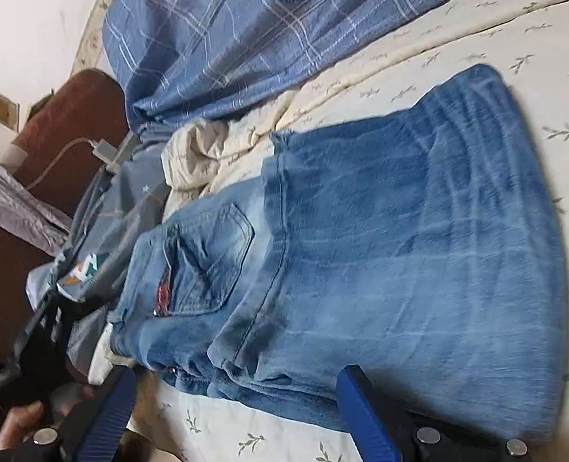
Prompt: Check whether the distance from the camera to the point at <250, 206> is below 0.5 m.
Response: yes

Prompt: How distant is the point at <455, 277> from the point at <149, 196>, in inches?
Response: 19 in

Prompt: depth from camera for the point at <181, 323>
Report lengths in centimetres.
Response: 27 cm

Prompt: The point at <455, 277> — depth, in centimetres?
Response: 14 cm

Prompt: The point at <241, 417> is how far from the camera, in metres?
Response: 0.20 m

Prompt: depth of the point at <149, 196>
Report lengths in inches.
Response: 20 in

